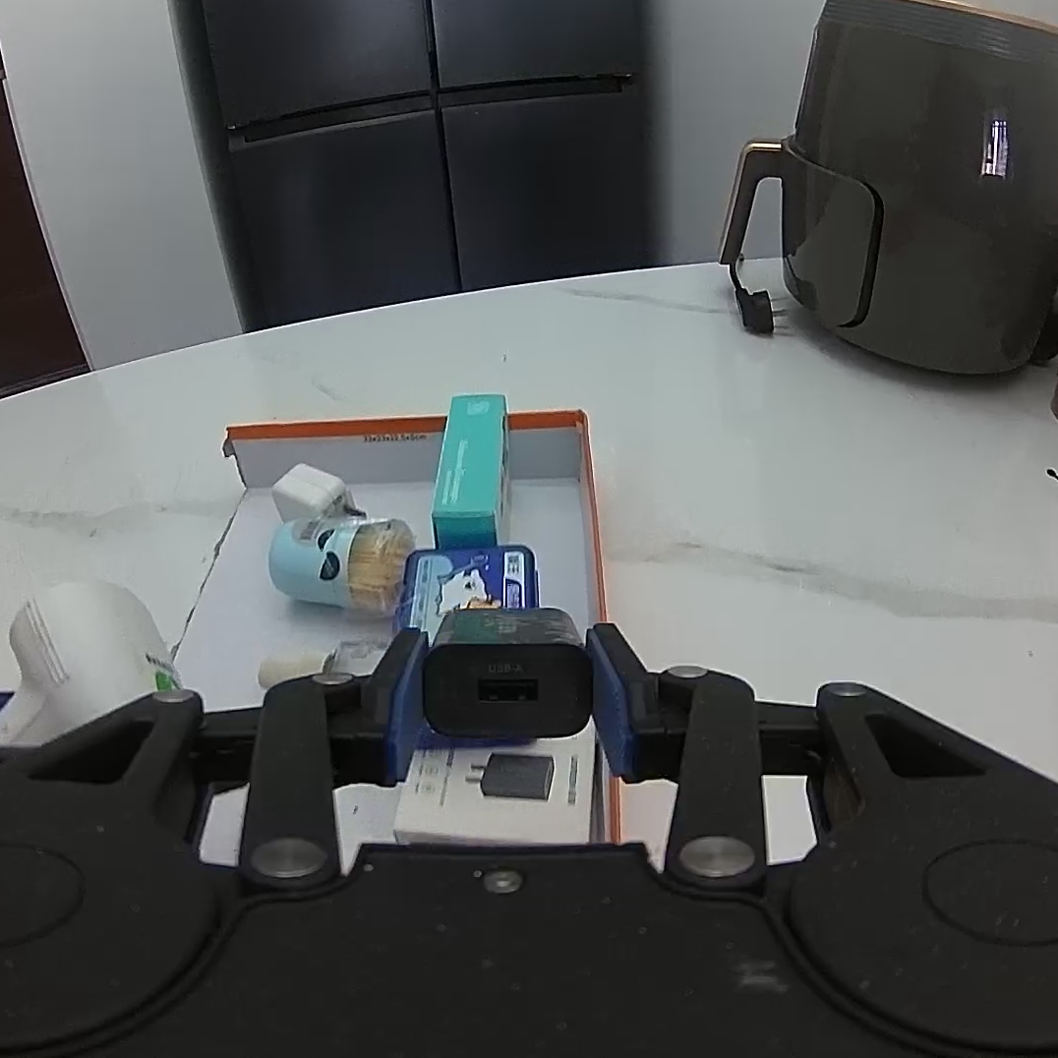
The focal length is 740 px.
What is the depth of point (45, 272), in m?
2.021
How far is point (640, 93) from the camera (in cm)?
132.0
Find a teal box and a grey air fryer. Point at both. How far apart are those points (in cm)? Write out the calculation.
Teal box: at (473, 465), depth ≈ 36.3 cm
Grey air fryer: at (931, 158), depth ≈ 42.6 cm
Offset in the image plane ≈ 39.0 cm
Depth offset = 42.6 - 36.3 = 6.3 cm
Distance = sqrt(offset in the image plane^2 + depth offset^2) = sqrt(39.0^2 + 6.3^2) = 39.5 cm
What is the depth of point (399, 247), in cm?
141.3
